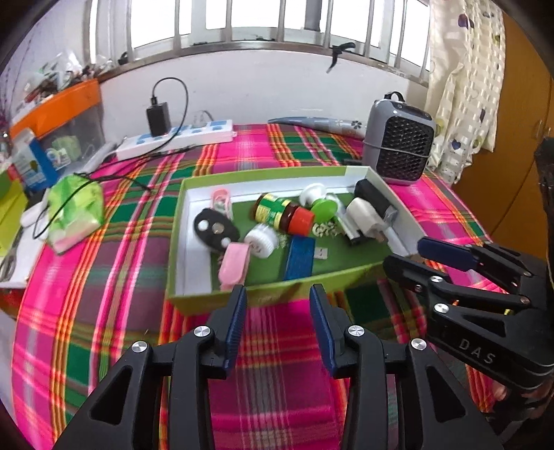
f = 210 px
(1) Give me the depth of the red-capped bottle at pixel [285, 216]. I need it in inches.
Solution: 8 in.
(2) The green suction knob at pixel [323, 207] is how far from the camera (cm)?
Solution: 21 cm.
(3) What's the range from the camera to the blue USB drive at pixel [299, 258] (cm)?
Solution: 18 cm.
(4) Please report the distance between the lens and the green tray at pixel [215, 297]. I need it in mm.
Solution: 136 mm.
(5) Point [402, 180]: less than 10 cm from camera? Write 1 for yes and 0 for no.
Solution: 0
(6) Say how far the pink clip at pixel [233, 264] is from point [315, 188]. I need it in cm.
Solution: 12 cm.
